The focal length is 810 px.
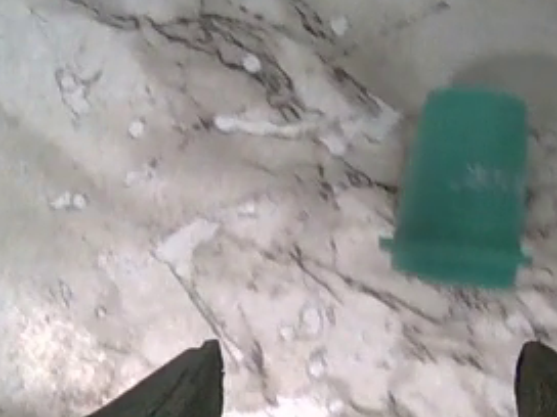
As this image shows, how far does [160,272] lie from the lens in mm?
219

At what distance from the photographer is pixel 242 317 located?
218 millimetres

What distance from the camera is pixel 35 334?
228mm

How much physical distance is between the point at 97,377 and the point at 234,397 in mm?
38

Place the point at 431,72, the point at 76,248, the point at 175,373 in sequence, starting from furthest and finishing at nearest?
the point at 76,248 > the point at 431,72 > the point at 175,373

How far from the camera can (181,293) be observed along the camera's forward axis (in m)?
0.22

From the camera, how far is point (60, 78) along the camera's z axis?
0.22m

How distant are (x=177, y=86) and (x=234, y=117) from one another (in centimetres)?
1.6

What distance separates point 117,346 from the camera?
22.5 centimetres

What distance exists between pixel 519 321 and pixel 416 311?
0.089 ft

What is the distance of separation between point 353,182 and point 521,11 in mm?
59

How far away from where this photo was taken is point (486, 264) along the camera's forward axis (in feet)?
0.56

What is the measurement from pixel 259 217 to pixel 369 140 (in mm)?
35

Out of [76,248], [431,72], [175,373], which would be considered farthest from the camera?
[76,248]

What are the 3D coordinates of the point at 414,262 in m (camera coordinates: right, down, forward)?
(0.030, 0.012, 0.177)

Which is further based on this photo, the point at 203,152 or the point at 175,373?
the point at 203,152

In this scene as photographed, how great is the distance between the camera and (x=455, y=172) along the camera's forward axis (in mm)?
174

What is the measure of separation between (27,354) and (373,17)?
130 mm

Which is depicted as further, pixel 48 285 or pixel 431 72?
pixel 48 285

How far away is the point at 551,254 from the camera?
0.20 m

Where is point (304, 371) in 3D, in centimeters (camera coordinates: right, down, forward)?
(0.7, 4.4, 21.7)

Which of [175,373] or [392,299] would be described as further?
[392,299]

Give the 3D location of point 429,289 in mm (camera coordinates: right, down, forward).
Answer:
(40, 21, 208)
